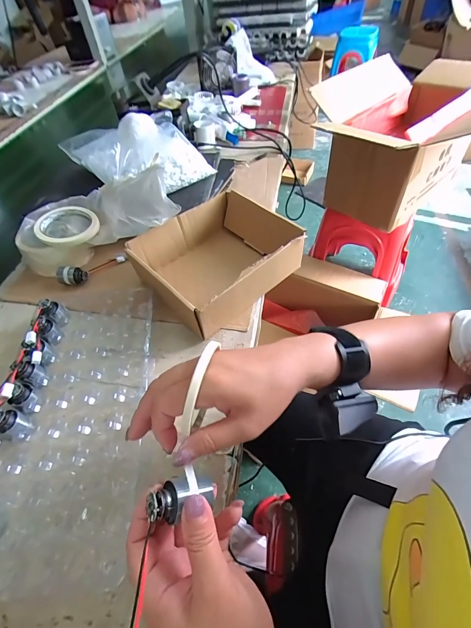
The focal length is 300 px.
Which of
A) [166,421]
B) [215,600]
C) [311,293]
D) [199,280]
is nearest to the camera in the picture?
[215,600]

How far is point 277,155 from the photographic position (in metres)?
0.732

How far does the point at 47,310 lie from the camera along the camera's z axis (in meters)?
0.430

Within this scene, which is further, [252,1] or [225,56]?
[252,1]

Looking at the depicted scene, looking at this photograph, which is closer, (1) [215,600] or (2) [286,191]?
(1) [215,600]

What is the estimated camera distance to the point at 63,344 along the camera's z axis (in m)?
0.422

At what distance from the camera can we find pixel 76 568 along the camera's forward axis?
10.84 inches

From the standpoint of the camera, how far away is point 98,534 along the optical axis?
290 mm

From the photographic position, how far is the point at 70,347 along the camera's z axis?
0.421 m

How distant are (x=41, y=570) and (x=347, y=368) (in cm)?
33.2

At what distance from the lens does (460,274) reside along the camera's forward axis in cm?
140.1

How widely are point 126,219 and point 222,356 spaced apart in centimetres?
31.1

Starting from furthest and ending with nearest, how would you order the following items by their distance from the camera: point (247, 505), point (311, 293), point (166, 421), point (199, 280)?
point (311, 293), point (247, 505), point (199, 280), point (166, 421)

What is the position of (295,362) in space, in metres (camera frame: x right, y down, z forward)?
(0.049, 0.040, 0.248)

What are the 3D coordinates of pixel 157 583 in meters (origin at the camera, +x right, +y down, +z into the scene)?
(-0.050, 0.172, 0.194)

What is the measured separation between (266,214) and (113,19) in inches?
93.90

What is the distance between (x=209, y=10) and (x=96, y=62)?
0.506 meters

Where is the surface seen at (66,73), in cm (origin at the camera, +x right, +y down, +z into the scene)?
(-69.5, -99.2, 124.9)

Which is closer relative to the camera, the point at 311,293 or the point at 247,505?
the point at 247,505

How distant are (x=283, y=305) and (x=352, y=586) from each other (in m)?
0.934

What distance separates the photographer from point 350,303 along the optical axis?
40.46 inches

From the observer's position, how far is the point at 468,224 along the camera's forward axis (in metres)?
1.570

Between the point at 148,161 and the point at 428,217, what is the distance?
1.582 m
